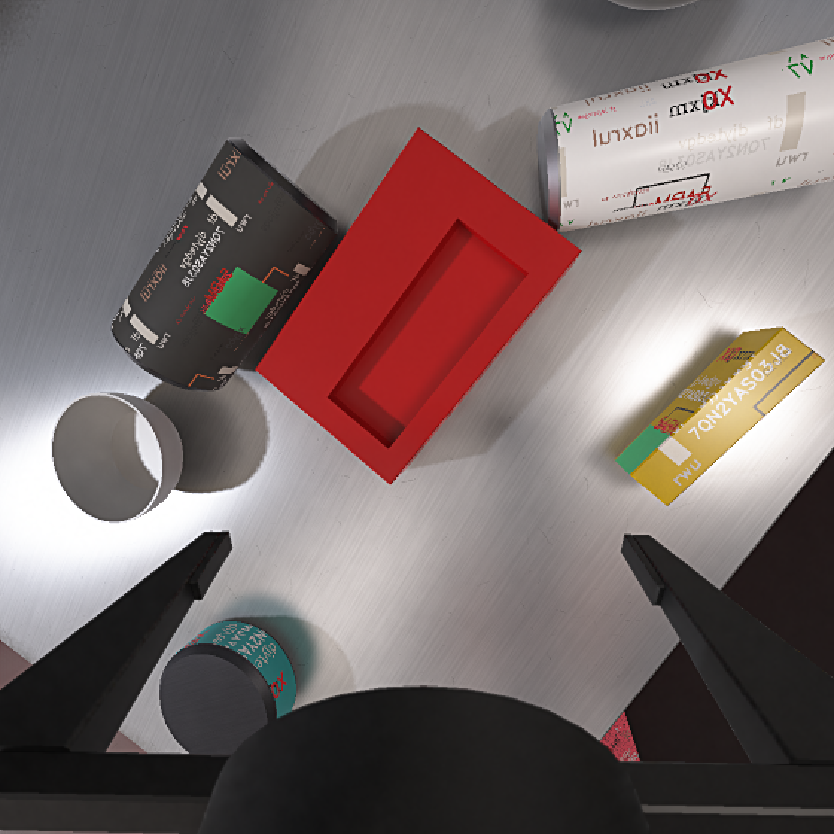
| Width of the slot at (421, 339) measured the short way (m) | 0.04 |
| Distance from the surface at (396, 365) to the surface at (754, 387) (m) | 0.17 |
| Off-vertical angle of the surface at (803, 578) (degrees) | 0 |
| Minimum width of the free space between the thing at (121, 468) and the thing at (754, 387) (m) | 0.26 |
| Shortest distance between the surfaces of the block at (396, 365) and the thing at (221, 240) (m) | 0.01 |
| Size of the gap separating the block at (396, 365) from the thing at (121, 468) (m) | 0.07 |
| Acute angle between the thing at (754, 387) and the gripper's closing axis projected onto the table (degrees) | 50 |
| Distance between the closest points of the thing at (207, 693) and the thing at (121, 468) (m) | 0.09 |
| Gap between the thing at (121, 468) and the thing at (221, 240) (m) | 0.04 |
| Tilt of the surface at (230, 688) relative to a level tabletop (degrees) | 0 |
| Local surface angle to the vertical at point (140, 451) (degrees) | 90 |
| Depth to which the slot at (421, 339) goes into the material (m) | 0.01 |
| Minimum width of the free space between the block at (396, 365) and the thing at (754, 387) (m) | 0.09 |
